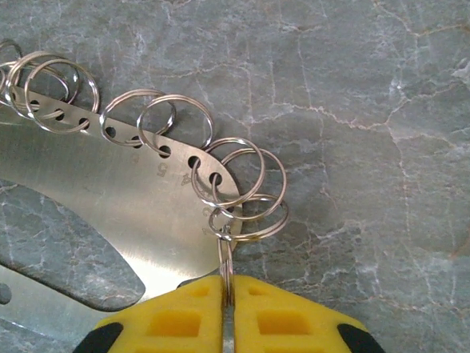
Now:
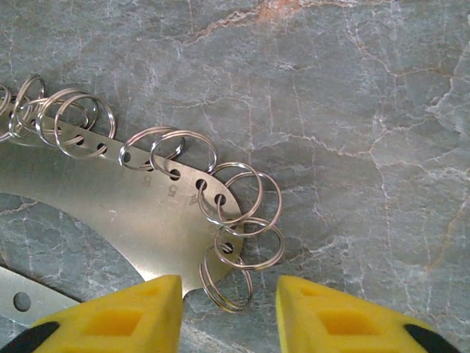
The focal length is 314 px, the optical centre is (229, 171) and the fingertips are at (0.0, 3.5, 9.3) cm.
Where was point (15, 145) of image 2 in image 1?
out of view
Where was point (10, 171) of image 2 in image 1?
out of view
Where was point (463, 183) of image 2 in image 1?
out of view
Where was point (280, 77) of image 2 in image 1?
[284, 40]
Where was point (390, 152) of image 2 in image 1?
[409, 124]
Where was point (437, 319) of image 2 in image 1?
[463, 313]
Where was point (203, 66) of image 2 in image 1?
[196, 29]
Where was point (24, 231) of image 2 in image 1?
[3, 217]
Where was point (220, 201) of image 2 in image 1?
[215, 180]
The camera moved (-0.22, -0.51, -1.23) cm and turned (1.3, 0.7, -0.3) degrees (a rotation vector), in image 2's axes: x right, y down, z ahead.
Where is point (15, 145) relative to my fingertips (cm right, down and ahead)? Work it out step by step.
Same point in image 1: out of view, so can't triangulate
Estimated depth ≈ 12.5 cm
Right of the camera = (x − centre x) × depth ÷ focal length = (15 − 229) × 12.5 ÷ 314 = -8.5 cm
Down from the camera = (y − centre y) × depth ÷ focal length = (145 − 171) × 12.5 ÷ 314 = -1.0 cm
Offset = (right, down, depth) − fingertips = (-8.5, -1.0, 12.5) − (0.0, 3.5, 9.3) = (-8.5, -4.5, 3.2) cm
Would the fingertips close on that exact spot? no
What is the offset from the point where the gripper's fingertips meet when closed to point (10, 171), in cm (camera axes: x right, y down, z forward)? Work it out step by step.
Same point in image 1: out of view, so can't triangulate
Estimated depth ≈ 12.5 cm
Right of the camera = (x − centre x) × depth ÷ focal length = (10 − 229) × 12.5 ÷ 314 = -8.7 cm
Down from the camera = (y − centre y) × depth ÷ focal length = (171 − 171) × 12.5 ÷ 314 = 0.0 cm
Offset = (right, down, depth) − fingertips = (-8.7, 0.0, 12.5) − (0.0, 3.5, 9.3) = (-8.7, -3.5, 3.2) cm
Would the fingertips close on that exact spot? no
